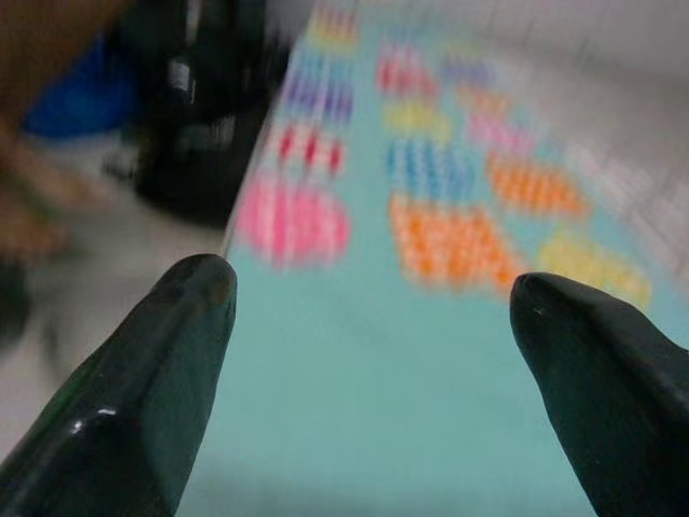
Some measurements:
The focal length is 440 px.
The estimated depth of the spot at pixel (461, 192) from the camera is 22.5 in.
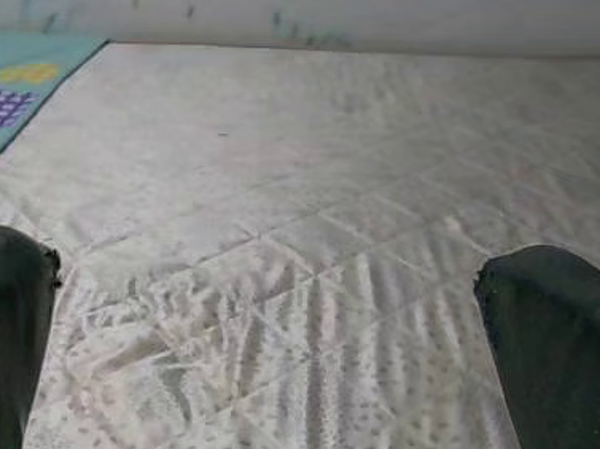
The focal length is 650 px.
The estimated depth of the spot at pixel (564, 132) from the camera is 42.9 in.
